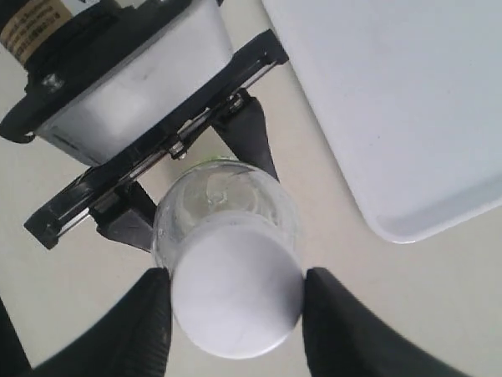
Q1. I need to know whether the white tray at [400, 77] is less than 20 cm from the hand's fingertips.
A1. No

